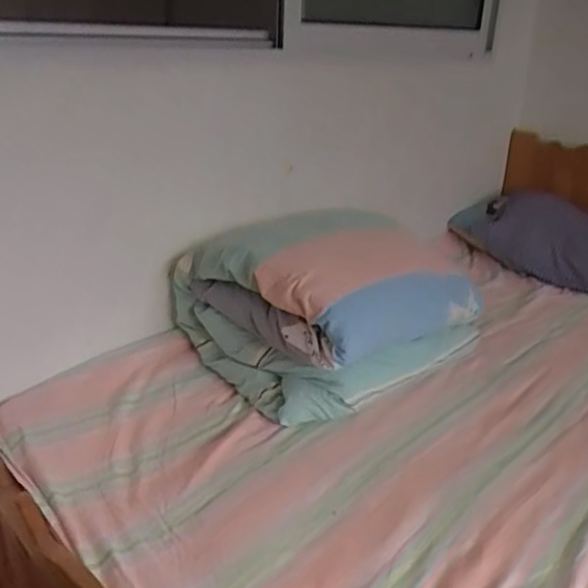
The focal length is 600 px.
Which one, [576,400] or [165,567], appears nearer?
[165,567]

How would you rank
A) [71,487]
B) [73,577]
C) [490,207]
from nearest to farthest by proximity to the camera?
[73,577]
[71,487]
[490,207]

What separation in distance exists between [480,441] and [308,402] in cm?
39.7

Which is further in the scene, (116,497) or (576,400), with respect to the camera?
(576,400)

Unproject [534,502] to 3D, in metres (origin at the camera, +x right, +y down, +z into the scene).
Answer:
(0.444, 0.385, 1.103)

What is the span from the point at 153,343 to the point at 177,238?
28.3cm

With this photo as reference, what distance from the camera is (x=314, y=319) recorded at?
118.4cm

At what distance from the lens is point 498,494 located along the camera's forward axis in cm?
112.6

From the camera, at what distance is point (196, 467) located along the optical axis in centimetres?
114.4

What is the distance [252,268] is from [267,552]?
565 mm

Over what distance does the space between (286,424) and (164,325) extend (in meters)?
0.463

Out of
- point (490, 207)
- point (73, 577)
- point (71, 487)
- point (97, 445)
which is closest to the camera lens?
point (73, 577)

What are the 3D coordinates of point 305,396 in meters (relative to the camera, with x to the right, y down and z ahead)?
(0.025, 0.219, 1.269)

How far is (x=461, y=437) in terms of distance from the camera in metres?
1.333

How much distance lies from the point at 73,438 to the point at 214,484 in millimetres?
312

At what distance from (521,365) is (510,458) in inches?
15.86

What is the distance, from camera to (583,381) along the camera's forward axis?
1506mm

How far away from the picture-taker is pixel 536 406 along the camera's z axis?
4.685ft

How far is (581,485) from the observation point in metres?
1.145

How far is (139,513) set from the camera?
1.021 m

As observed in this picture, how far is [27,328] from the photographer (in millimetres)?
1387

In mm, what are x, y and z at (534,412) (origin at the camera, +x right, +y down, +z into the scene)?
(564, 277, 1401)

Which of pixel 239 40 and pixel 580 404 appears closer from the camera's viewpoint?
pixel 580 404
